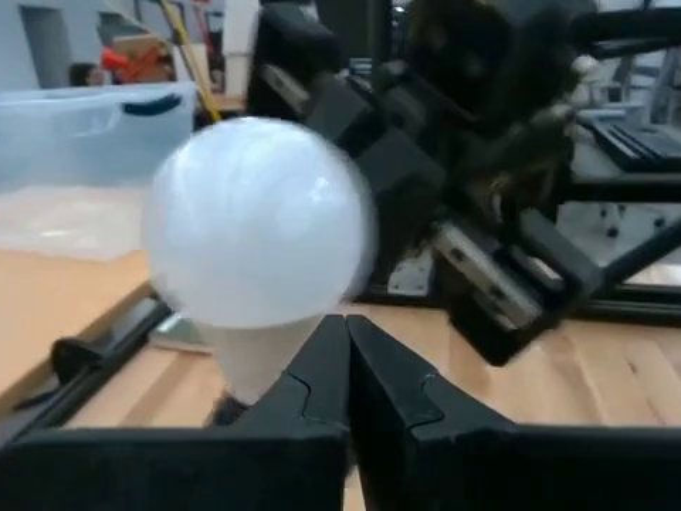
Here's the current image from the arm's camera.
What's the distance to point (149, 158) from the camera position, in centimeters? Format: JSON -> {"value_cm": 76.5}
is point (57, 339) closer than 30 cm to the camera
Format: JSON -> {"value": false}
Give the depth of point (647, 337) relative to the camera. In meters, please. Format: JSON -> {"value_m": 0.534}
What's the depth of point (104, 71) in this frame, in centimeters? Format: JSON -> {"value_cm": 235.9}
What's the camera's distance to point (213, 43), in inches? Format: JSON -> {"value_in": 88.8}
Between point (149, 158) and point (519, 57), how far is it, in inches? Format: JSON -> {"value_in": 28.6}
